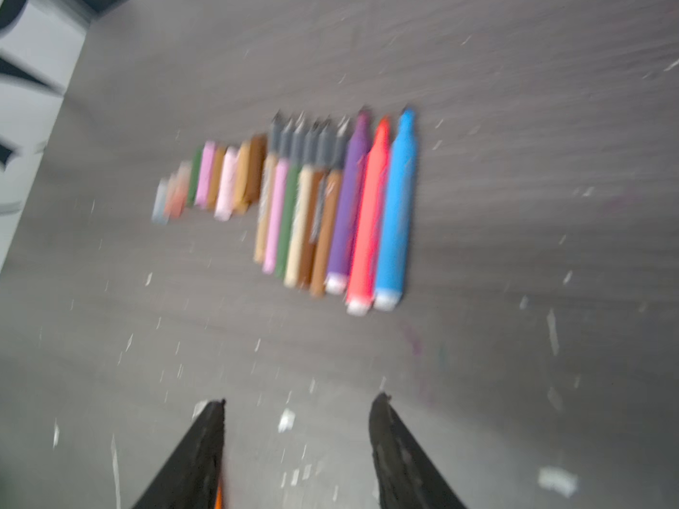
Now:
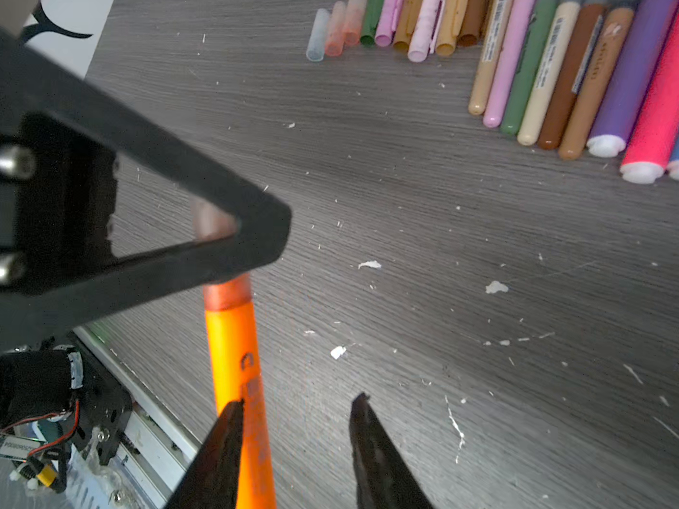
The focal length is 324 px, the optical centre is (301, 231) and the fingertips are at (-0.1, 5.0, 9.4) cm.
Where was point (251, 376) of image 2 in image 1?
out of view
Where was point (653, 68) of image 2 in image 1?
[354, 220]
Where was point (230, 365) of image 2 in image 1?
out of view
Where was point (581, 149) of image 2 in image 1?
[322, 288]
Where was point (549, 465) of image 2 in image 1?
out of view
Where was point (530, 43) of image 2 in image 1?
[286, 202]
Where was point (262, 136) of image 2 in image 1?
[129, 293]
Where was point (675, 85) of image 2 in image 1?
[368, 233]
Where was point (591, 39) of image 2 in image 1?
[318, 198]
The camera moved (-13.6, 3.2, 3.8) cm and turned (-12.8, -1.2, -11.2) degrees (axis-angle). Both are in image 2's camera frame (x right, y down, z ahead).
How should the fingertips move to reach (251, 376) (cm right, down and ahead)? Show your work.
In image 1: out of view, so can't triangulate
Estimated depth ~ 9.5 cm
Right of the camera ~ -1.4 cm
Down from the camera ~ 4.0 cm
Offset = (right, down, depth) - fingertips = (-1.4, 4.0, 9.5) - (-0.1, 5.0, 9.4) = (-1.3, -1.0, 0.1) cm
Between the fingers? maybe
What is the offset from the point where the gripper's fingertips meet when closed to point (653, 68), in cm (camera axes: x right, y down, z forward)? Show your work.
In image 1: (354, 220)
Lens distortion: small
Without the rotation = (354, 220) rotated by (12.8, 1.2, 11.2) degrees = (371, 158)
Disparity in x = 371 - 653 = -282 px
Pixels from centre = 371 - 301 = 70 px
Depth = (focal length * move right - pixels from centre * move ahead) / disparity = (324 * (-13.6) - 70 * 3.8) / (-282) = (-4406.4 - 266) / (-282) = -4672.4 / (-282) = 16.6 cm
Right of the camera ~ 18.1 cm
Down from the camera ~ -7.9 cm
Offset = (right, down, depth) - fingertips = (18.1, -7.9, 16.6) - (-0.1, 5.0, 9.4) = (18.2, -12.9, 7.2) cm
Between the fingers? no
